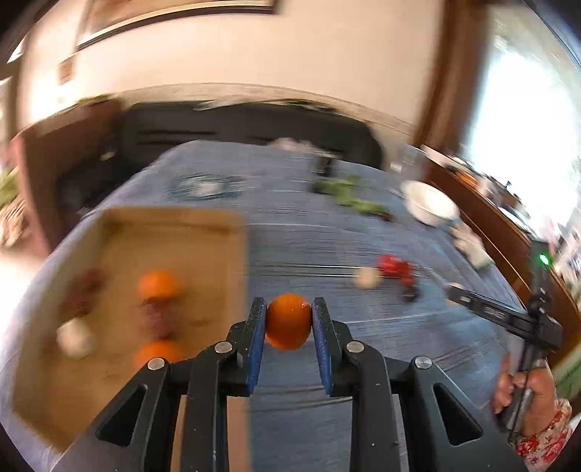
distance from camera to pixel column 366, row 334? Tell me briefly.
Around 21.4 cm.
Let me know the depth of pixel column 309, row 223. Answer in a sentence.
The camera is 36.9 cm from pixel column 309, row 223.
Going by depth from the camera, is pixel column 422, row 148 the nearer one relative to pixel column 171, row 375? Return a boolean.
False
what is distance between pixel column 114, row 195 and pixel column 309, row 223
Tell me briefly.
About 37.0 cm.
